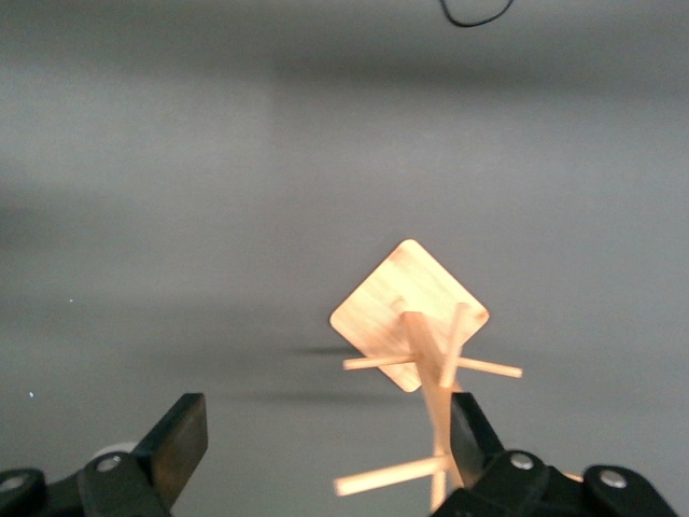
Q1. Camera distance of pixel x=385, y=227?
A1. Approximately 56 cm

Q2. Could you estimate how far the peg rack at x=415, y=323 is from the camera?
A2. Approximately 52 cm

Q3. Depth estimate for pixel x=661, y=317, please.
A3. Approximately 58 cm

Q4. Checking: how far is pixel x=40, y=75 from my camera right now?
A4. Approximately 53 cm

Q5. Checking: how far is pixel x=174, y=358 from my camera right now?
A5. Approximately 59 cm

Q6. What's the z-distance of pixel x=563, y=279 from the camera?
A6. Approximately 57 cm

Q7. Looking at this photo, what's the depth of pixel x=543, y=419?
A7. Approximately 60 cm

